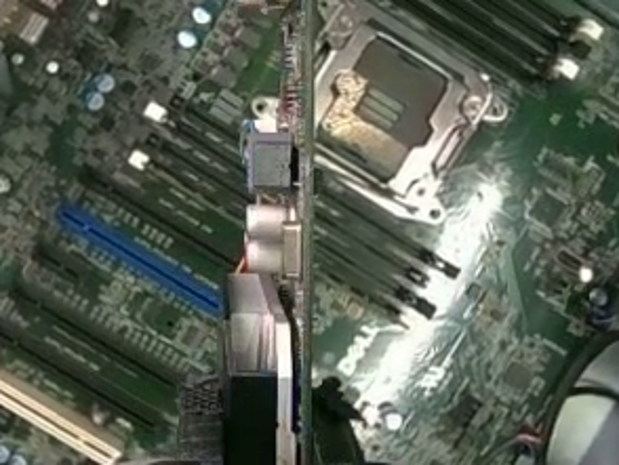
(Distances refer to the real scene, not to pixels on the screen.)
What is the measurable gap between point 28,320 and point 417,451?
0.190m

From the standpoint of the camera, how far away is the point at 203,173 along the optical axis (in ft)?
1.222

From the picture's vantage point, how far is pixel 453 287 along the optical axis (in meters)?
0.395

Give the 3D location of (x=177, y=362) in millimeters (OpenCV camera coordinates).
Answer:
(-61, 59, 383)

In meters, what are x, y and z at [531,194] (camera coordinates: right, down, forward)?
(0.102, -0.018, 0.396)

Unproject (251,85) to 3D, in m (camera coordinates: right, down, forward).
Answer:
(-0.027, -0.067, 0.373)

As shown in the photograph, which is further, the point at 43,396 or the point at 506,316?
the point at 506,316

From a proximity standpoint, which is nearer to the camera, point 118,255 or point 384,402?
point 118,255

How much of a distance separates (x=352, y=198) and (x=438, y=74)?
0.069 metres

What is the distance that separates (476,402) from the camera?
1.313 feet

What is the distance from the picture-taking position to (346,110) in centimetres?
37.7

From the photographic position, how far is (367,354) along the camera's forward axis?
39.4 centimetres

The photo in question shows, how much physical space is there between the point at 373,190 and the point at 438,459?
13.0cm

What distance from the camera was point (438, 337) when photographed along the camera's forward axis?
1.303 feet

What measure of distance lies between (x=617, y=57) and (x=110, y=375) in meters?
0.277

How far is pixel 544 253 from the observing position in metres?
0.400

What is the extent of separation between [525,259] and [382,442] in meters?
0.108

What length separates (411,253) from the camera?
15.32 inches

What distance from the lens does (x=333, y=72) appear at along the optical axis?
1.232 feet

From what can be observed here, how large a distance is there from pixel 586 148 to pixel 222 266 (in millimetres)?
178

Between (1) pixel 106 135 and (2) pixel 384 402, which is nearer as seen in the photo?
(1) pixel 106 135
